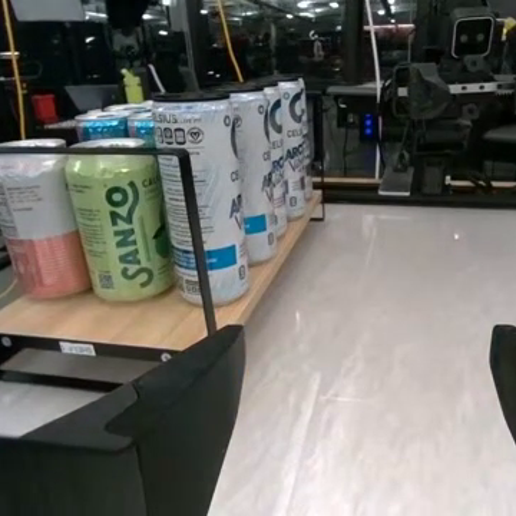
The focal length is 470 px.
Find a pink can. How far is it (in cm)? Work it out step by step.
Position in the image: (36, 215)
Edges: (22, 153), (50, 298)
Size in pixels = √((50 − 22)² + (298 − 153)²) = 148 px
True size ≈ 11.4 cm
Distance from the camera = focal length × true size / size in pixels = 470 × 11.4 / 148 = 36.2 cm
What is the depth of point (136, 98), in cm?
226.8
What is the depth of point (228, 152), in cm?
33.7
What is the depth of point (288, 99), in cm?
48.6
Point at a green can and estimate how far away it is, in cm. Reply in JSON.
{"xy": [123, 217], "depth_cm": 34.4}
